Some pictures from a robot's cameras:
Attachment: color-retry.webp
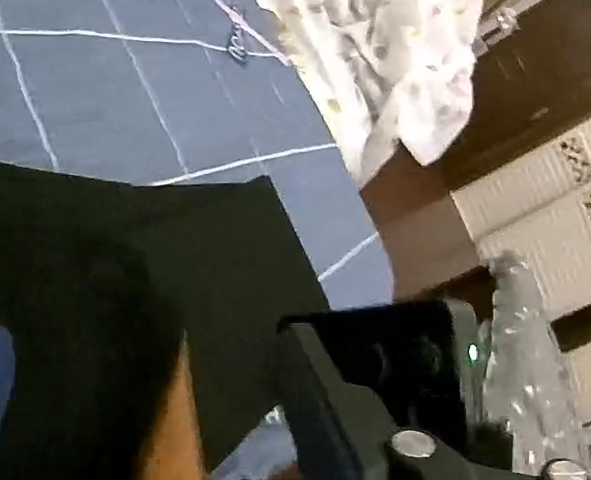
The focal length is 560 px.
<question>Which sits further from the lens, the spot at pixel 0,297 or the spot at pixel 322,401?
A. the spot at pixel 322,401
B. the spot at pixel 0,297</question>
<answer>B.</answer>
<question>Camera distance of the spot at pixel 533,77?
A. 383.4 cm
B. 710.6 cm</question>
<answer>A.</answer>
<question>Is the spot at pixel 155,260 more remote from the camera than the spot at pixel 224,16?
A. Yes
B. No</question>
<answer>B.</answer>
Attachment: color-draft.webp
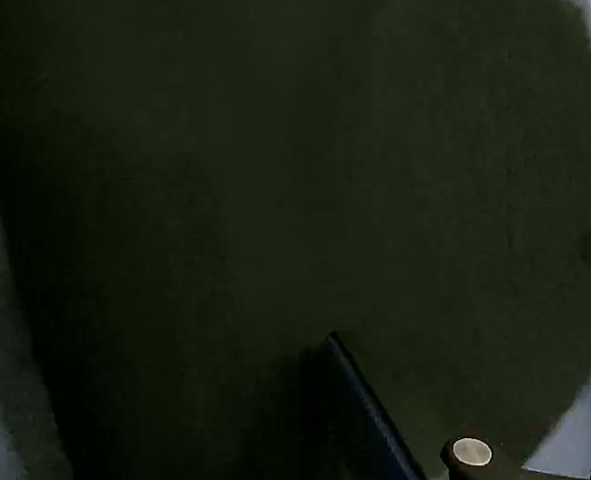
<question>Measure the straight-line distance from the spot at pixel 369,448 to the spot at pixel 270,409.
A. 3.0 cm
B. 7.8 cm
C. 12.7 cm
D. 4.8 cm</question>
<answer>A.</answer>
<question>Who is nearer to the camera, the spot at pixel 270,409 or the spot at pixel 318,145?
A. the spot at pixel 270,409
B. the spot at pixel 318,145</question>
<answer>A.</answer>
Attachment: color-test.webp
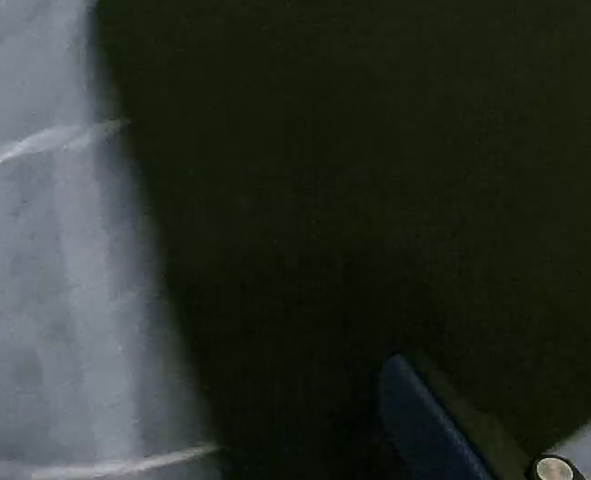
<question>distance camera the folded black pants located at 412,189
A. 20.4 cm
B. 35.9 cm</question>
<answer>A.</answer>
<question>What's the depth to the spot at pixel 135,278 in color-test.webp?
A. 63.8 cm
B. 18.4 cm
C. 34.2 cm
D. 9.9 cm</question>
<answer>B.</answer>
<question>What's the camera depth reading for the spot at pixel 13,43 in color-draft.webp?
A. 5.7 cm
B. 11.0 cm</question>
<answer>B.</answer>
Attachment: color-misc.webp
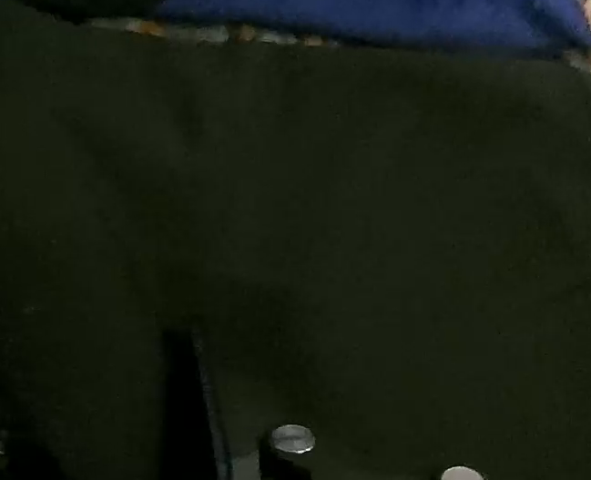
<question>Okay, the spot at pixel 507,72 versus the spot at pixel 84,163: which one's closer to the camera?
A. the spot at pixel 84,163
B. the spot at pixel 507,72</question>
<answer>A.</answer>
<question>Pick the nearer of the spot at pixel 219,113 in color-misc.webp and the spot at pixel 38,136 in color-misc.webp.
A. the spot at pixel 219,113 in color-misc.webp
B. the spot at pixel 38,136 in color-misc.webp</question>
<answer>B.</answer>
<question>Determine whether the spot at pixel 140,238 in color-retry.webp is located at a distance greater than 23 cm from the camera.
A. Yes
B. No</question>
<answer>A.</answer>
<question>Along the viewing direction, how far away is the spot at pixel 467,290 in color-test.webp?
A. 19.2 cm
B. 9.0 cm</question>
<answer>A.</answer>
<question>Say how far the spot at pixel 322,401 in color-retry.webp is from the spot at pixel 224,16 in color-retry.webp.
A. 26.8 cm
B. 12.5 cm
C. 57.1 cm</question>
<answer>C.</answer>
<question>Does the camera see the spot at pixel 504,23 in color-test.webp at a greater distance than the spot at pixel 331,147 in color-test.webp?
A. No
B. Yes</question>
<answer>B.</answer>
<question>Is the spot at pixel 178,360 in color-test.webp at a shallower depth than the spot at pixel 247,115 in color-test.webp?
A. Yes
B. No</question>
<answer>A.</answer>
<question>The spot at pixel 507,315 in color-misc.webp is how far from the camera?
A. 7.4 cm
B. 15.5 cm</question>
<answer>B.</answer>
